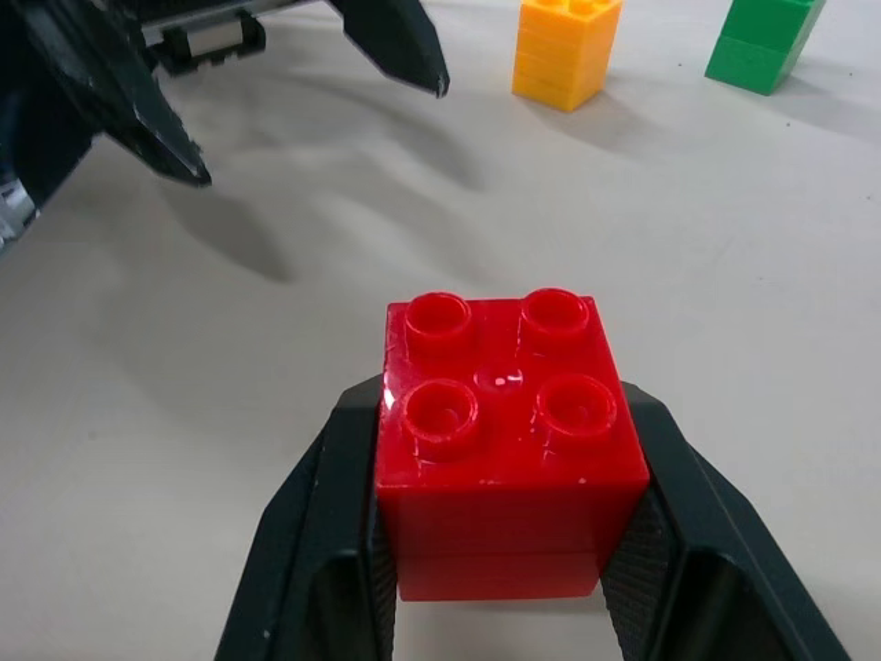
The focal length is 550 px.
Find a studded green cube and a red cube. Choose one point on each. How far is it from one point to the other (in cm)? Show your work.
Studded green cube: pixel (766, 33), depth ≈ 22.4 cm
Red cube: pixel (512, 474), depth ≈ 6.3 cm
Offset across the image ≈ 18.8 cm
Depth offset = 22.4 − 6.3 = 16.1 cm
Straight-line distance = √(offset across the image² + depth offset²) = √(18.8² + 16.1²) = 24.8 cm
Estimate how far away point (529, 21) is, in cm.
20.8
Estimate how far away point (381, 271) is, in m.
0.16
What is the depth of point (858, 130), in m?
0.22
